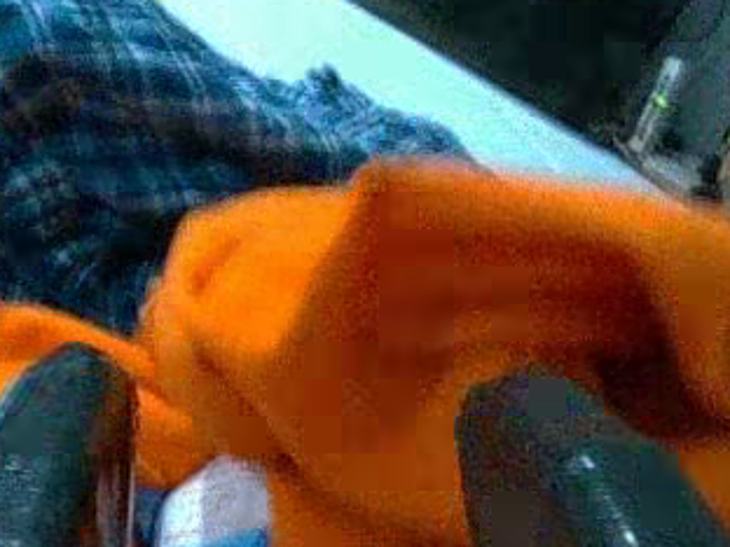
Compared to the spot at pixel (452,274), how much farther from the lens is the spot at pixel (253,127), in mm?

roughly 156 mm

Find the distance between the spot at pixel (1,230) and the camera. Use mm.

roughly 242 mm

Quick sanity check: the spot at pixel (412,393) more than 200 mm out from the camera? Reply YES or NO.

NO

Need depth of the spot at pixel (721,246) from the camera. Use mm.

roughly 128 mm

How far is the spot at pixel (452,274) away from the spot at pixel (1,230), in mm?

roughly 163 mm

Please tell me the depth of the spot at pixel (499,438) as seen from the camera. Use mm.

roughly 90 mm

